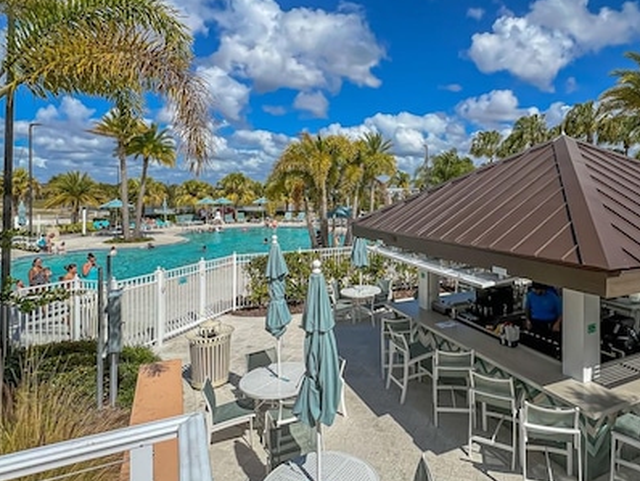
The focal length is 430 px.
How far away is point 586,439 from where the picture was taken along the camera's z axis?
16.6 ft

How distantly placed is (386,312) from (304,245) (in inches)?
934

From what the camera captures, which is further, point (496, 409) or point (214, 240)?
point (214, 240)

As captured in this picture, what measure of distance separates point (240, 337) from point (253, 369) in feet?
14.0

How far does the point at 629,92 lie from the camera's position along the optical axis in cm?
1421

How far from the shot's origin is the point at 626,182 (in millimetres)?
5790

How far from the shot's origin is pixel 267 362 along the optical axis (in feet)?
25.1

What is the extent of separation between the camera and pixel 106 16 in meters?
6.04

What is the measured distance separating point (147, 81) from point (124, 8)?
37.7 inches

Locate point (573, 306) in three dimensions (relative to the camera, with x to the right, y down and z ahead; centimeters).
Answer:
(324, 84, 507)

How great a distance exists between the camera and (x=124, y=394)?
766 centimetres

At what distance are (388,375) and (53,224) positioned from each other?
166ft

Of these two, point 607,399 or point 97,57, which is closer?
point 607,399

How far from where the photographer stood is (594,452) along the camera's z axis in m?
5.03

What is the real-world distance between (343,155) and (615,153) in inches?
624

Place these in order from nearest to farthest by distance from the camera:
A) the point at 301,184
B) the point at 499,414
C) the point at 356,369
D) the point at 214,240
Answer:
the point at 499,414, the point at 356,369, the point at 301,184, the point at 214,240

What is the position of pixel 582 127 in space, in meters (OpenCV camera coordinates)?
(22.77, -9.70, 32.71)

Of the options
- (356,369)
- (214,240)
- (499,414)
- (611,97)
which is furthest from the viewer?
(214,240)

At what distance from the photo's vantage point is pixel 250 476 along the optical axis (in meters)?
6.00

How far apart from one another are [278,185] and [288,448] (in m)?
18.4

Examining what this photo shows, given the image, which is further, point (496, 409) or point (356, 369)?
point (356, 369)

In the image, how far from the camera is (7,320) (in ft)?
28.4

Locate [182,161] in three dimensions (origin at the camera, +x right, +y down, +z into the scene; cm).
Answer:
(-196, -122, 669)
